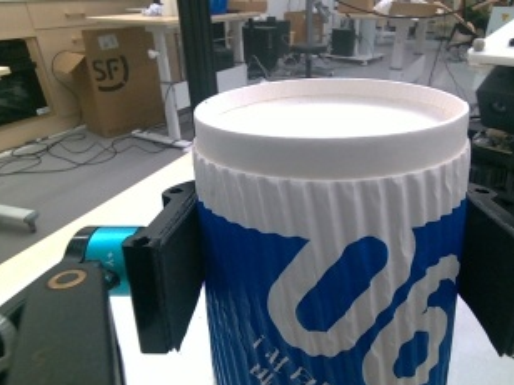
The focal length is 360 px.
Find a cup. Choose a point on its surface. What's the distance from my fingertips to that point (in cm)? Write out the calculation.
Where the fingertips would meet: at (323, 223), depth ≈ 11.4 cm
Cup: at (331, 242), depth ≈ 6.6 cm
Forward = object depth - fingertip depth = 6.6 - 11.4 = -4.8 cm
Right of the fingertips ≈ -0.3 cm
Down from the fingertips ≈ 0.0 cm
Total distance = √(forward² + right² + down²) = √((-4.8)² + (-0.3)² + 0.0²) = 4.8 cm
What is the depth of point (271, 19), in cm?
474.4
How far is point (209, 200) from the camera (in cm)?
7.7
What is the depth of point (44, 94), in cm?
235.9
